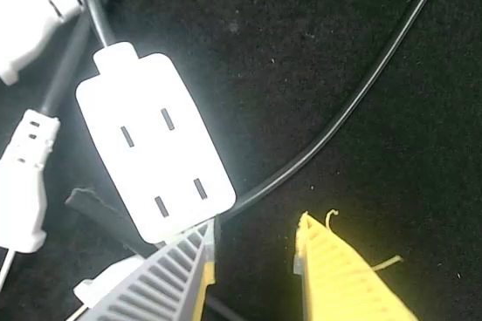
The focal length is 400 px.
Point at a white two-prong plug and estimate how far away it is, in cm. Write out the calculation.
Pixel: (18, 196)
Opposite edges: (10, 264), (29, 110)
Span in pixels = √((29 - 10)² + (264 - 110)²) = 155 px
Real span ≈ 4.7 cm
Distance from the camera = focal length × real span / span in pixels = 400 × 4.7 / 155 = 12.1 cm
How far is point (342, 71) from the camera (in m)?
0.142
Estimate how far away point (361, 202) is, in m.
0.146
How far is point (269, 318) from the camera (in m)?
0.140
